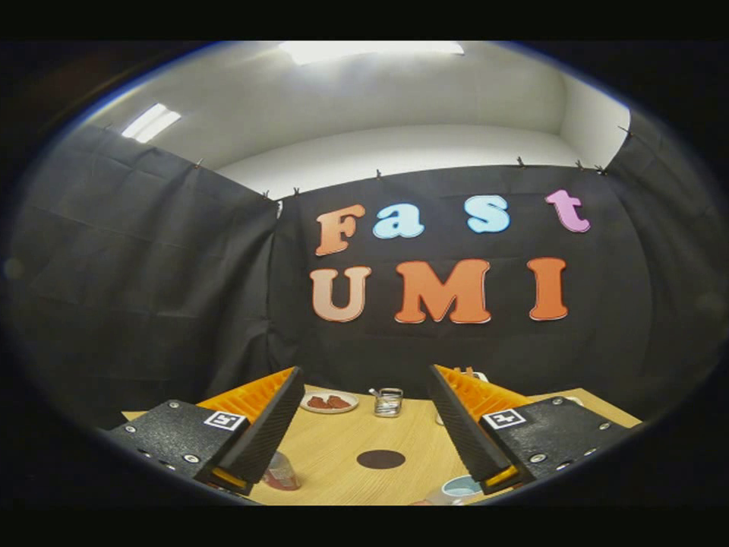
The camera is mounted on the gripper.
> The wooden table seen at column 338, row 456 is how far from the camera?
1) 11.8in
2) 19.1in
2
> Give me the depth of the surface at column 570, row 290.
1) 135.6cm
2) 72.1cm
2
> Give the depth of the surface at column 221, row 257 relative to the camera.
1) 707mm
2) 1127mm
2
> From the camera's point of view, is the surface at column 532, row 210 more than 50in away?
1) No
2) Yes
1
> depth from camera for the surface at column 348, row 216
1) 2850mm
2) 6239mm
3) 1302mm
3
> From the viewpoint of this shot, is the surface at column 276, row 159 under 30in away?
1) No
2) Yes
1
